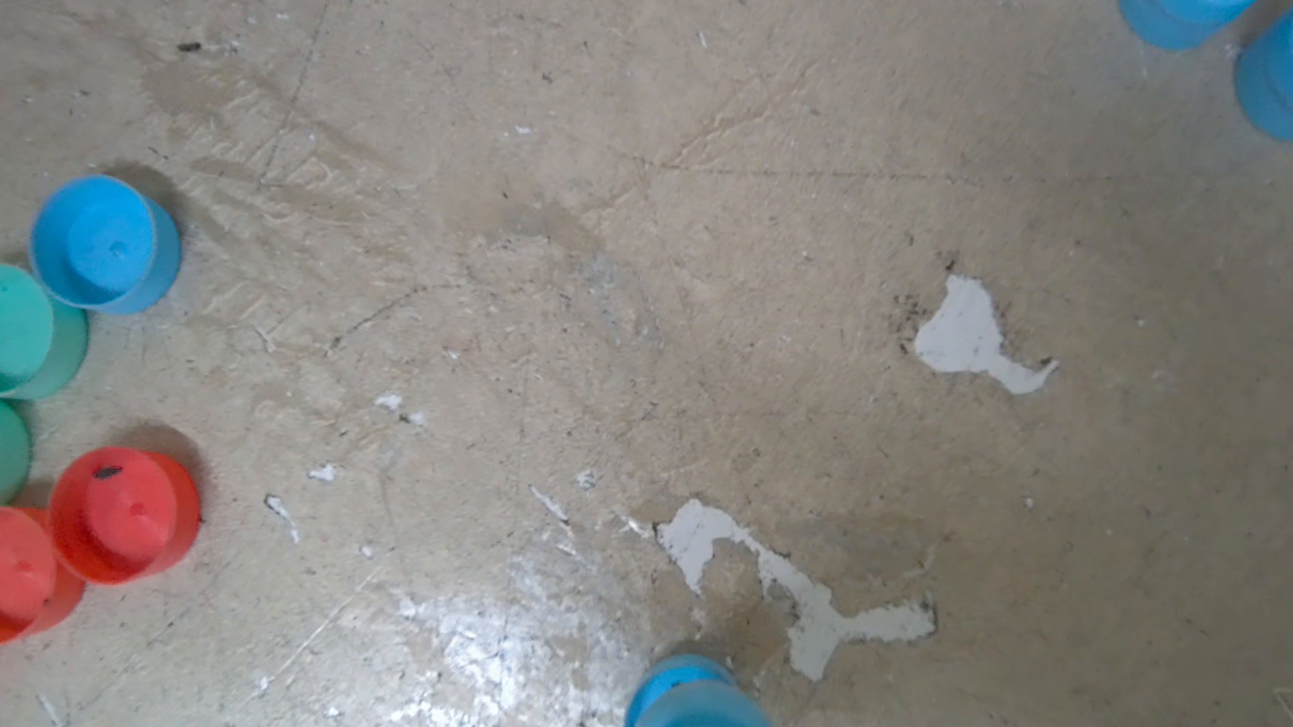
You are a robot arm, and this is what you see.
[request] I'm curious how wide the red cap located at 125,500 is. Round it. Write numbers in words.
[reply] three centimetres
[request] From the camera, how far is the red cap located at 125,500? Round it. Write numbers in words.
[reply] fourteen centimetres
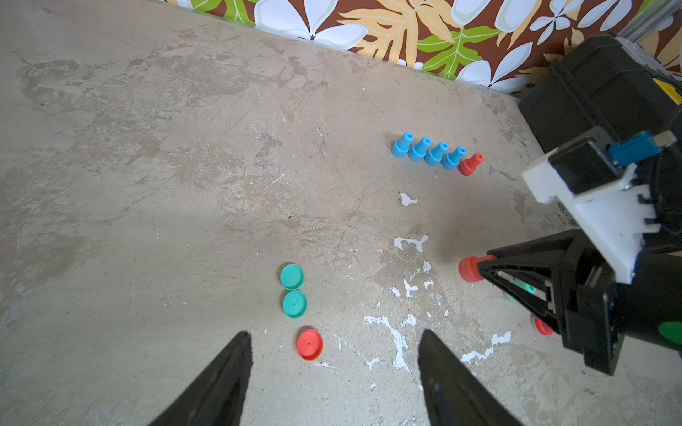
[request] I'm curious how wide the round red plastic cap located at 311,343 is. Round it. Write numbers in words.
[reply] three centimetres
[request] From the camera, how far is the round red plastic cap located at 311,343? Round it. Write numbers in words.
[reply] twenty-five centimetres
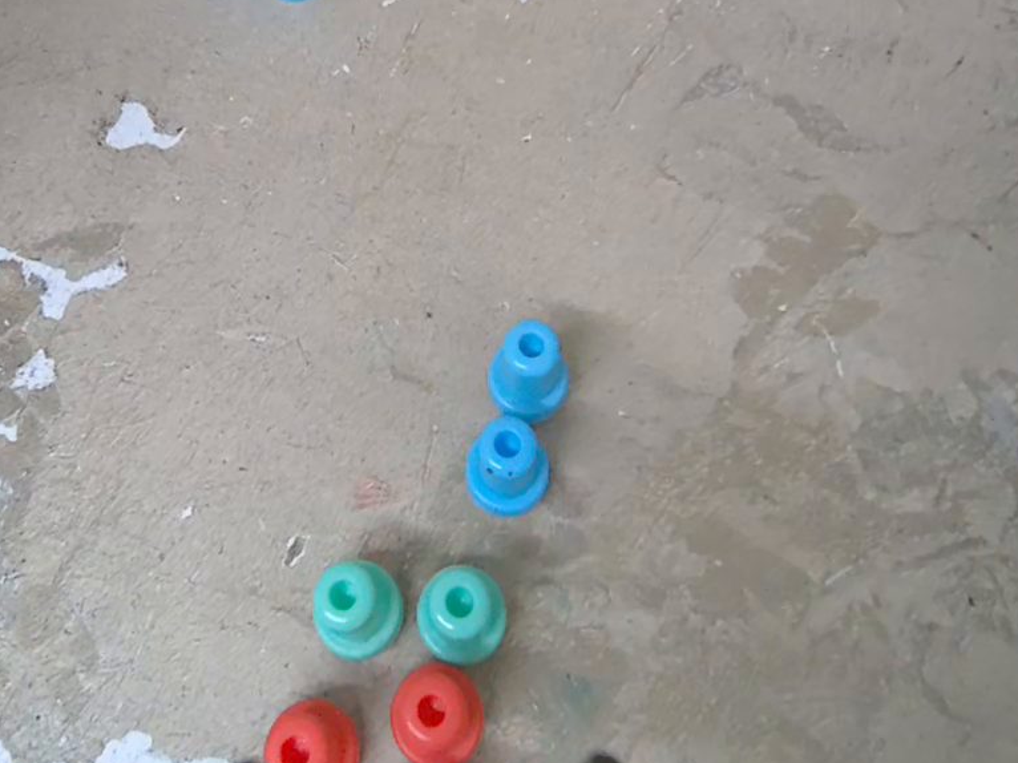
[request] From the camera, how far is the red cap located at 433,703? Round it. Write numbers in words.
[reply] twenty-four centimetres
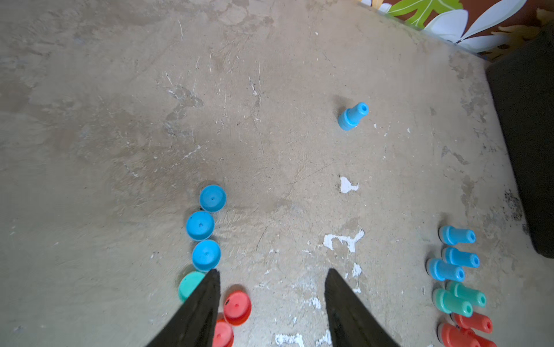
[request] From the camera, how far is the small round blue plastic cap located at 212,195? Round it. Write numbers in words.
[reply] twenty centimetres
